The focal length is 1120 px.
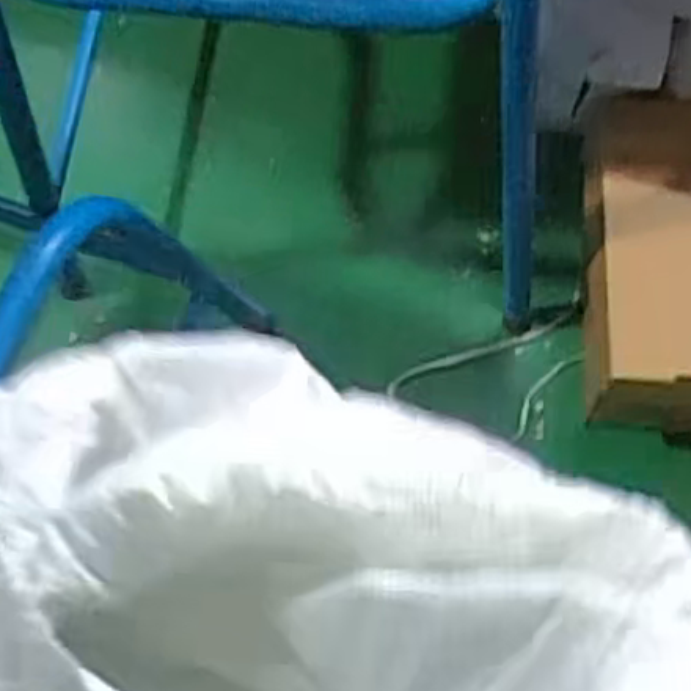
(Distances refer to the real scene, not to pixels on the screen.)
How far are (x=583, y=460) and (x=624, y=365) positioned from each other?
0.16 meters

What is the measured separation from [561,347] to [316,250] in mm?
230

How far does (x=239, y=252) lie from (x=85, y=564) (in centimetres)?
66.1

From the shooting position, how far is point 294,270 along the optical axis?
3.280 feet

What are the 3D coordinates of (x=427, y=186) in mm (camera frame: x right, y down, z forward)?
(70, -135, 939)

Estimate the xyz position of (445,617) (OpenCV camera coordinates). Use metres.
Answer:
(0.024, 0.065, 0.279)

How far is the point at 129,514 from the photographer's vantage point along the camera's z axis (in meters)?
0.33

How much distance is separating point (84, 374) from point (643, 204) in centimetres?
54.0

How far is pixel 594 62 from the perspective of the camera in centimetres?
82.6

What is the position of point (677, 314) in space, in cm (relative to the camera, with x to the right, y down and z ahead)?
(23.4, -2.2, 78.3)

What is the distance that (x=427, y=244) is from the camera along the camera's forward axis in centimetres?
97.2

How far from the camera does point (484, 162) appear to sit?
92.8 cm

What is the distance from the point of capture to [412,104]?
880mm

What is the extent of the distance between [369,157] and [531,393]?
0.23 m

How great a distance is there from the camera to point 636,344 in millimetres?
774

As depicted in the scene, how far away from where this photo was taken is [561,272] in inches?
36.91

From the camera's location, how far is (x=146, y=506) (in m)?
0.33
